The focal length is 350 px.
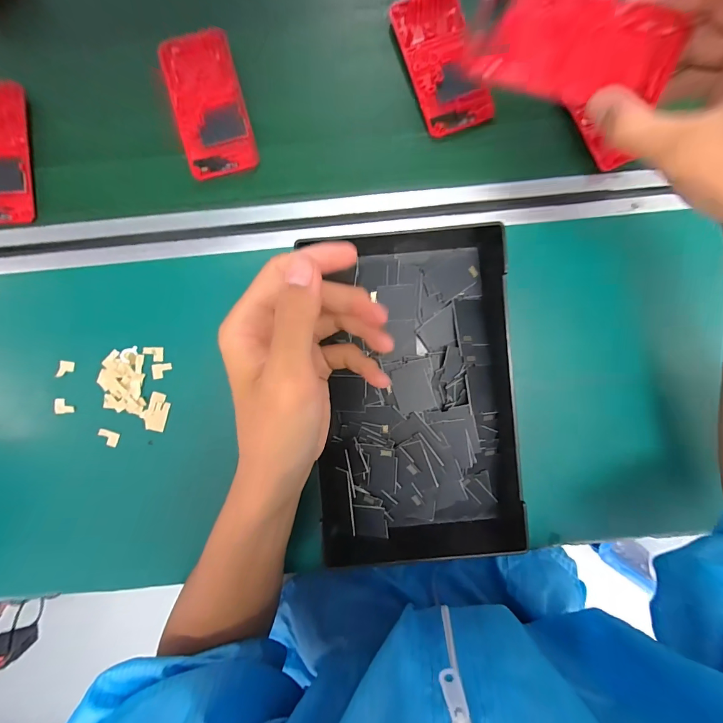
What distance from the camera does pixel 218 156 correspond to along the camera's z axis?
1.038 feet

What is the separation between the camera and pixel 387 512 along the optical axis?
30.0 cm

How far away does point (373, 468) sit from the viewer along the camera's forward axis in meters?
0.291

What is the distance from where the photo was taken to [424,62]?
0.313 metres

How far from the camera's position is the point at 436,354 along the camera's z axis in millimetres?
303

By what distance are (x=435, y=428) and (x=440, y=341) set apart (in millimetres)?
75

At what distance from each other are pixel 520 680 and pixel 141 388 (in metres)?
0.352

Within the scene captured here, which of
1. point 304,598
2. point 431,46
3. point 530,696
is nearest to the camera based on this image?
point 530,696

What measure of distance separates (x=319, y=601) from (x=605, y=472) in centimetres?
31.5

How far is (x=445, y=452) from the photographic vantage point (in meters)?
0.292

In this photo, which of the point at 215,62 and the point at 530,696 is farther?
the point at 215,62

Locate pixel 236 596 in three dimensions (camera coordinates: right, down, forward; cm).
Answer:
(-8.5, 16.0, 23.9)

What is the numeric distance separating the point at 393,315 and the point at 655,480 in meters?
0.292

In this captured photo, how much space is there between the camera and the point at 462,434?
292 mm

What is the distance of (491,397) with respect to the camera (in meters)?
0.297

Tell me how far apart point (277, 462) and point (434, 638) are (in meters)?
0.158

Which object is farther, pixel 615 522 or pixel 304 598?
pixel 304 598

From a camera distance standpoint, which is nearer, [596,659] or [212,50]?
[596,659]

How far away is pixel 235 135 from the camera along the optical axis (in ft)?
1.037

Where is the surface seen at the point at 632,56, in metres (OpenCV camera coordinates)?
(0.160, -0.181, 0.208)

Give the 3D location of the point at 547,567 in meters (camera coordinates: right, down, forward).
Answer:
(0.201, 0.223, 0.380)

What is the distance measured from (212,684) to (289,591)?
19.5 cm

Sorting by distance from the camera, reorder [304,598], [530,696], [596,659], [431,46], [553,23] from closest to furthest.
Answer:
[530,696], [553,23], [596,659], [431,46], [304,598]
